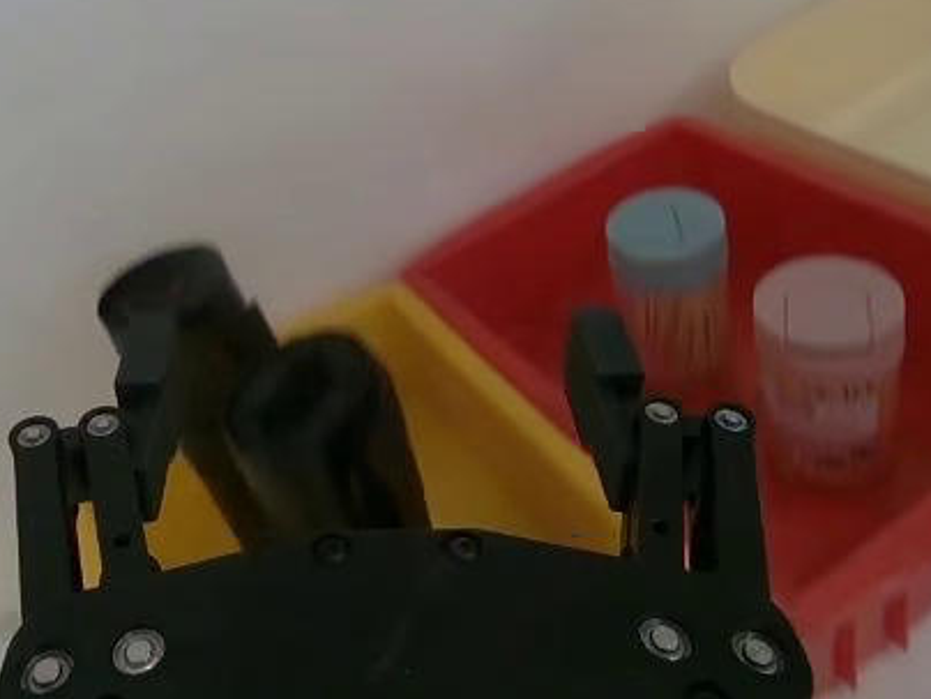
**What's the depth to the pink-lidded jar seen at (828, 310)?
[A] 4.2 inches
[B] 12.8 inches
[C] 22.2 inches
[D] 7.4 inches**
B

